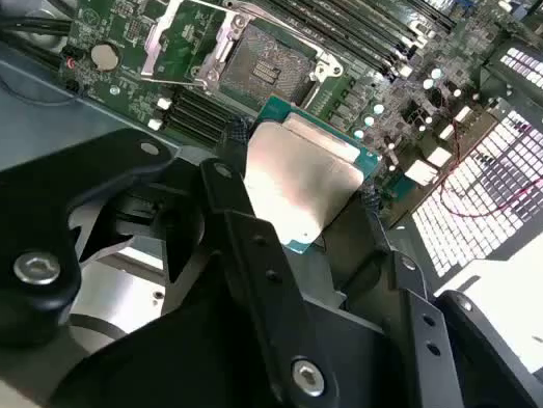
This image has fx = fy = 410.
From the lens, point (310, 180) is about 14.6cm away.
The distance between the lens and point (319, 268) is 33.1cm.
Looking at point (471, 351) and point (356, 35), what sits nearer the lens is point (471, 351).
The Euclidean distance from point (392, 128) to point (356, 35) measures 8.5cm.
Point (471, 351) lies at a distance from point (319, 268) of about 23.1cm.
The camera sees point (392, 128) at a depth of 34.7cm.
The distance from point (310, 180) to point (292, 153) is 1.3cm.
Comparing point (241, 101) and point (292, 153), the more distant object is point (241, 101).
